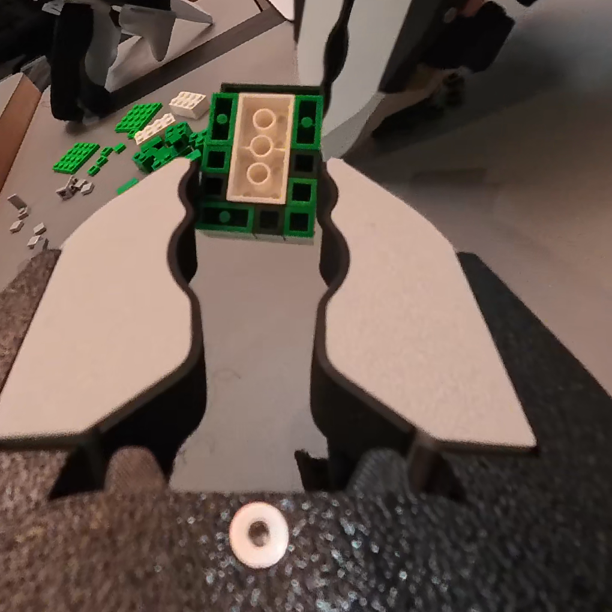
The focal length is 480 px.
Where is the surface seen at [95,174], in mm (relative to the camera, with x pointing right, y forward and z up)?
(-158, 330, 99)

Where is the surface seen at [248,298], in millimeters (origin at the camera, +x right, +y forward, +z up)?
(-27, 212, 6)

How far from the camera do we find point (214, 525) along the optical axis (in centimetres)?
5.6

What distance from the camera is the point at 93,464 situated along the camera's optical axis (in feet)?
0.219

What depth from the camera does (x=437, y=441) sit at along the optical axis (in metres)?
0.070

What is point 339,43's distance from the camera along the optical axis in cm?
20.2

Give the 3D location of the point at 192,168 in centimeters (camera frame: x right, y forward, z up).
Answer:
(-2.8, 11.2, 3.4)

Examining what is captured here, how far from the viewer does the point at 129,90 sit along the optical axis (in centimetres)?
40.1

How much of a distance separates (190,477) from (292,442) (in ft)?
0.124

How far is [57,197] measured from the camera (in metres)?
0.334

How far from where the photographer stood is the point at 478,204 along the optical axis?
0.196 m

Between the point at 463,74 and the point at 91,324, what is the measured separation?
23.8cm

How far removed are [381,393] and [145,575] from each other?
3.7 cm

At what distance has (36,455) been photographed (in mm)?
63

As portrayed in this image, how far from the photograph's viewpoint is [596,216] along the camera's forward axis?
176 millimetres
